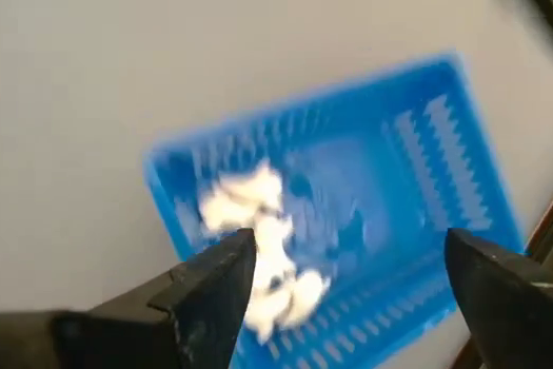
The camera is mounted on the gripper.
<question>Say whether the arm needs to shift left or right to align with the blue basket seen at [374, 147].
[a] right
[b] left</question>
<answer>[a]</answer>
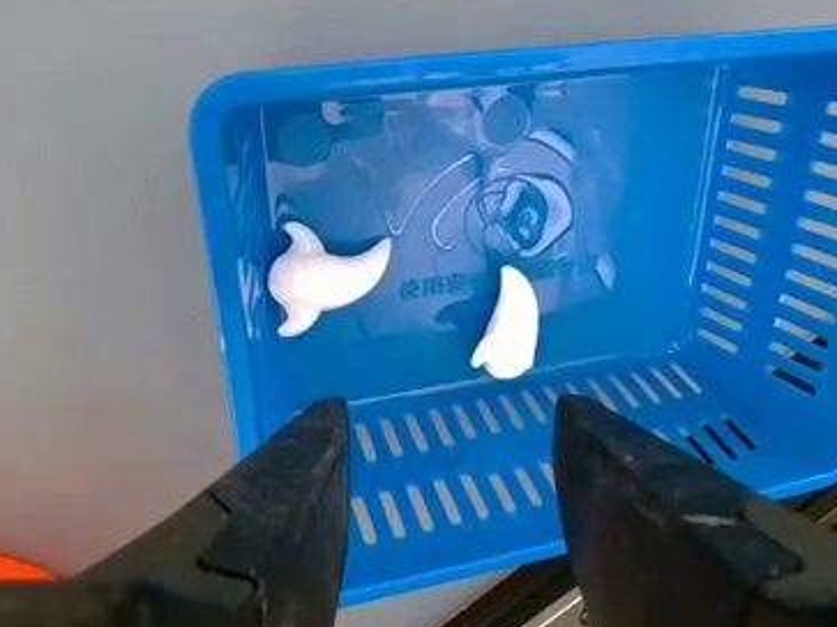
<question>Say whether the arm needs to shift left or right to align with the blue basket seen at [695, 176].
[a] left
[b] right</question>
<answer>[b]</answer>
